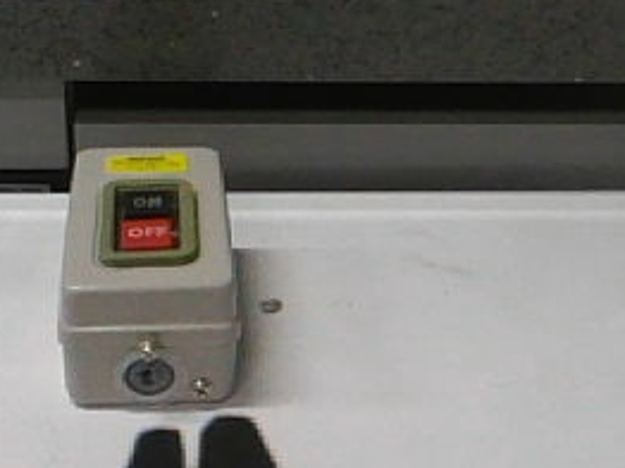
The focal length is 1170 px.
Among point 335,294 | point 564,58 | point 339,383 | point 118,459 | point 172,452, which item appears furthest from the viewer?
point 564,58

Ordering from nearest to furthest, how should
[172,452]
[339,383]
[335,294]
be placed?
[172,452] → [339,383] → [335,294]

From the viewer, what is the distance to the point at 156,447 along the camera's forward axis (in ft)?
0.350

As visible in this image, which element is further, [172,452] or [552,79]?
[552,79]

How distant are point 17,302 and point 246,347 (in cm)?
9.2

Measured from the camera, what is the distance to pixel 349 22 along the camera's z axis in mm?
486

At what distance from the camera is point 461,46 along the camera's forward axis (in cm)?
49.6

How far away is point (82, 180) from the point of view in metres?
0.430

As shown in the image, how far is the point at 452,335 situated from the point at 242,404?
8.9 cm

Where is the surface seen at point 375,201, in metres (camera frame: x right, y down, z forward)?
(0.028, -0.015, 0.533)

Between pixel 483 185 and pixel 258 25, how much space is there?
13.5 cm

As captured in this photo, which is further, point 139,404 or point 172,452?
point 139,404

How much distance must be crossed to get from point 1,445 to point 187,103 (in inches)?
7.76

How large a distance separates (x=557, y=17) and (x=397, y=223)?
0.352 feet

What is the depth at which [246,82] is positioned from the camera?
0.520 m

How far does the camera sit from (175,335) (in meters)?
0.380

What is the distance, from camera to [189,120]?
517mm

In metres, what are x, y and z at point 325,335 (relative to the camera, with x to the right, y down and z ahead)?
(0.005, 0.038, 0.441)

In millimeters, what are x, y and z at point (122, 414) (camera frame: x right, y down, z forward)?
(-64, 61, 393)

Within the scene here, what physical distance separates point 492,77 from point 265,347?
0.524 ft

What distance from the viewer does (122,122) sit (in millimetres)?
513

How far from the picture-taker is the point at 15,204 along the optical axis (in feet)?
1.679

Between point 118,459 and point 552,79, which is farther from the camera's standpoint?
point 552,79
